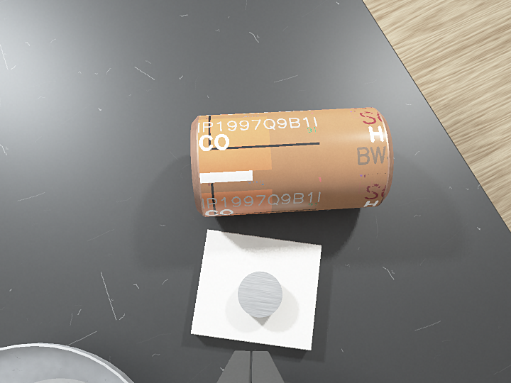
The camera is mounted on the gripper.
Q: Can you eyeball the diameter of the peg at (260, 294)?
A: About 2.9 centimetres
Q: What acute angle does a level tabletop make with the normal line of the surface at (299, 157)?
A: About 79 degrees
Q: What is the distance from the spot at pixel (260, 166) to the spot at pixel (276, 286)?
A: About 8.0 centimetres
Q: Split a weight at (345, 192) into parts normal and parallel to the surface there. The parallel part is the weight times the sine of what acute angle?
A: About 55 degrees
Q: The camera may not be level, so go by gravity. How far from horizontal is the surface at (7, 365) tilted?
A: About 54 degrees
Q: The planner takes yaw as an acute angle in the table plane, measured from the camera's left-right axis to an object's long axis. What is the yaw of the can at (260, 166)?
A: About 4 degrees
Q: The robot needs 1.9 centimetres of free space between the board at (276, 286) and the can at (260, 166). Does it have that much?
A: No
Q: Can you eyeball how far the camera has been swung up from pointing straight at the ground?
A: About 13 degrees
